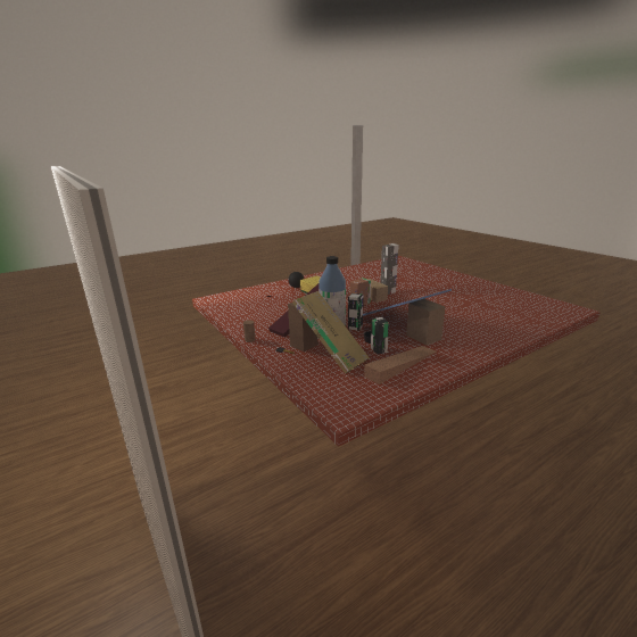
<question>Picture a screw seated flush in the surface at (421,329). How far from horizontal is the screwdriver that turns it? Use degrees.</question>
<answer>0</answer>
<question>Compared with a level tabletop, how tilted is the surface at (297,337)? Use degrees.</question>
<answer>90</answer>
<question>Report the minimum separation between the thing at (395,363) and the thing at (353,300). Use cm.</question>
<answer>16.5</answer>
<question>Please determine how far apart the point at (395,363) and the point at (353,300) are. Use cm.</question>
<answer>23.9</answer>
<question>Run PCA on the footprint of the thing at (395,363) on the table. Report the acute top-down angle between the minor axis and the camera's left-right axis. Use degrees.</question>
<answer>49</answer>
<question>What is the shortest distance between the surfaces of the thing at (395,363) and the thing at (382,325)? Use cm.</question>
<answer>3.6</answer>
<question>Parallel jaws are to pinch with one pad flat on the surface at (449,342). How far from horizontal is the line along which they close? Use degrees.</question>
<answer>90</answer>
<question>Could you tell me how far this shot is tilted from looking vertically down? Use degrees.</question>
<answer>67</answer>
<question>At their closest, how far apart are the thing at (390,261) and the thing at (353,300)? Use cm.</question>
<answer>25.9</answer>
